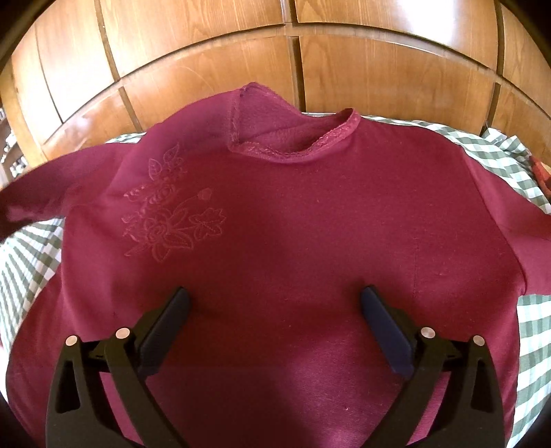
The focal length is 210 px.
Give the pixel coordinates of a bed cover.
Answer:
[510, 172]

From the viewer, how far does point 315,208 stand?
0.13 metres

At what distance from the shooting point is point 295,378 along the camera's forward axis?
0.08 m

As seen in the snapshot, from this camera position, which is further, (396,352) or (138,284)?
(138,284)

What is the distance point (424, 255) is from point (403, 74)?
311 millimetres

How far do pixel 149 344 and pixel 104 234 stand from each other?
13.7 centimetres

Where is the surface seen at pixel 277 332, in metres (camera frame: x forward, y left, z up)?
(0.093, 0.000, -0.048)

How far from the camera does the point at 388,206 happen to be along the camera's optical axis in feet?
0.41

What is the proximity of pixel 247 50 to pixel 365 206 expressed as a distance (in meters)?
0.32

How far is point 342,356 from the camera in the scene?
8.3 centimetres

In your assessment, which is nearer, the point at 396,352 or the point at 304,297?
the point at 396,352

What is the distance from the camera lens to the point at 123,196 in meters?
0.17

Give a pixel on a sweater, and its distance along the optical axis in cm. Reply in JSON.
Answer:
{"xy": [293, 241], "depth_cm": 12.0}

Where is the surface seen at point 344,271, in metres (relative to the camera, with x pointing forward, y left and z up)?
(0.107, -0.036, -0.022)

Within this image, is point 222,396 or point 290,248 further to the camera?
point 290,248

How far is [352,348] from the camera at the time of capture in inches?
3.32

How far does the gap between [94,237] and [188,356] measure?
0.472 ft

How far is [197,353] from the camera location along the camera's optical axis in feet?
0.29

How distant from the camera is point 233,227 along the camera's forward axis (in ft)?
0.43
